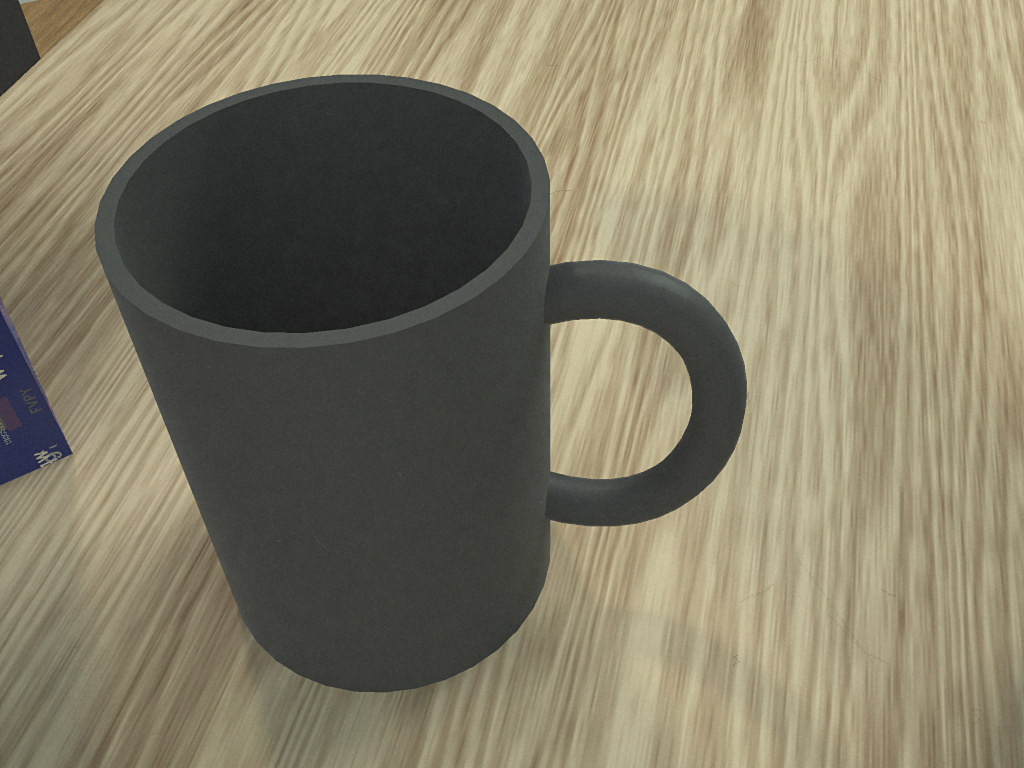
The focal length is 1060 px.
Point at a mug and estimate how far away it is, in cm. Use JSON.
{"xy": [401, 423], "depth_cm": 16.2}
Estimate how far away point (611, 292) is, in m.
0.17
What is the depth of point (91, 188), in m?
0.35
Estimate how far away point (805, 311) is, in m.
0.30
